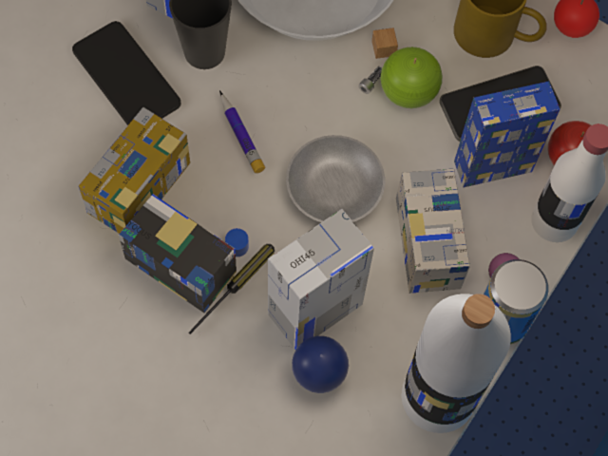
[INFO] nearer item, the phone at (x=125, y=73) vs the can at (x=518, y=294): the can
[INFO] the box at (x=505, y=133) camera range: 1.5 metres
[INFO] the mug at (x=493, y=28) camera range: 1.6 metres
[INFO] deeper object, pixel (x=547, y=315) vs pixel (x=446, y=109): pixel (x=547, y=315)
[INFO] point-to-point distance the box at (x=505, y=133)–the phone at (x=125, y=73): 0.5 metres
